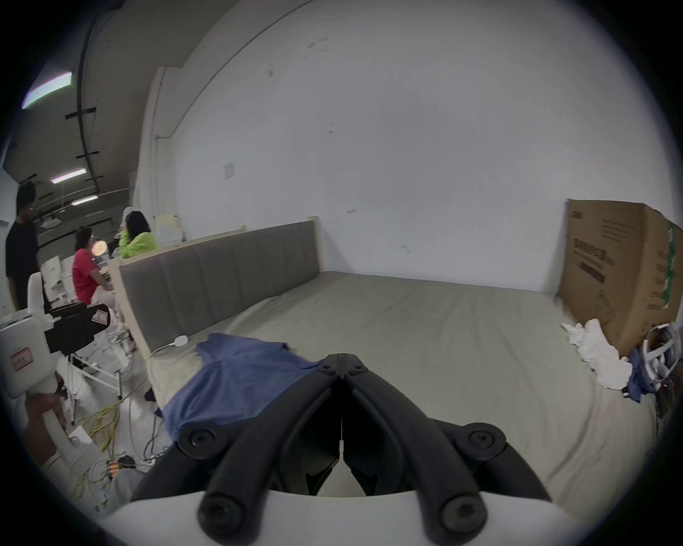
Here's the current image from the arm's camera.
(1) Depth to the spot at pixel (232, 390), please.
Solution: around 40.9 centimetres
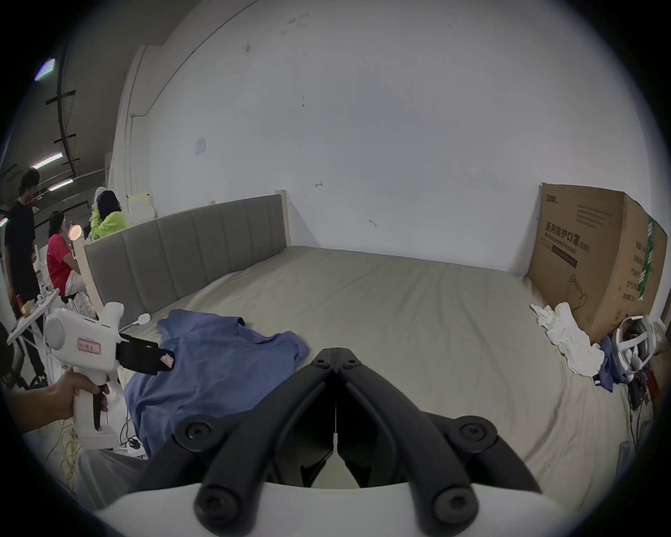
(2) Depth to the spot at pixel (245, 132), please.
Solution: around 119.7 centimetres
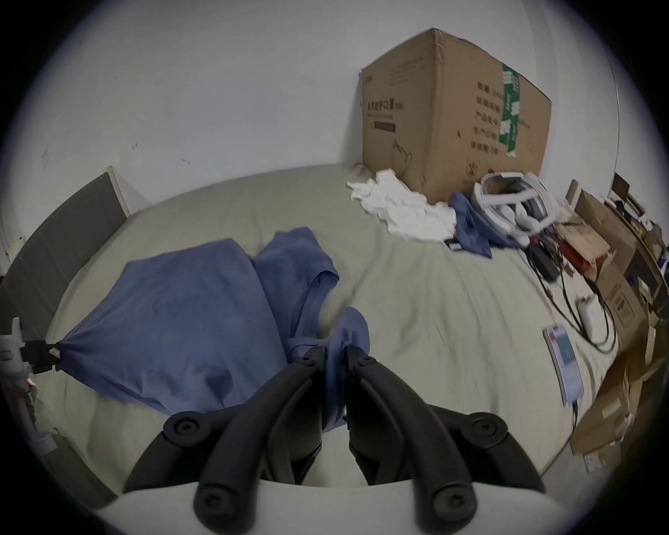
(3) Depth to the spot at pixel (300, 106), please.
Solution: around 70.9 centimetres
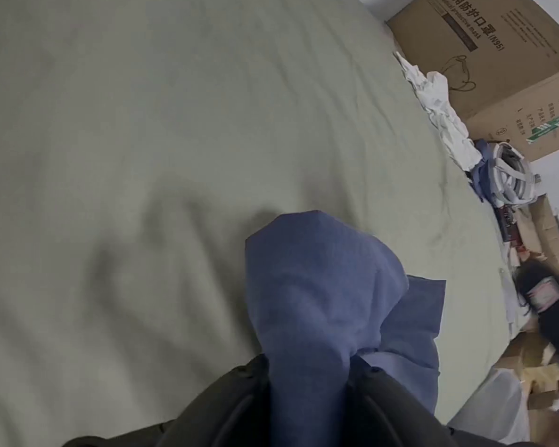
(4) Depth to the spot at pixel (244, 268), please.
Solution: around 18.2 centimetres
